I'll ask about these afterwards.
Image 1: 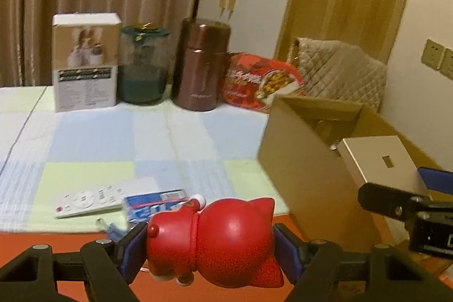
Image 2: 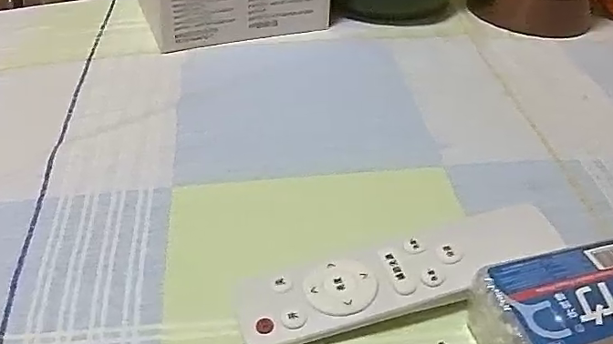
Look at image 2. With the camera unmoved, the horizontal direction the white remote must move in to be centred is left.
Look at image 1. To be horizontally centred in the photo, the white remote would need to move right.
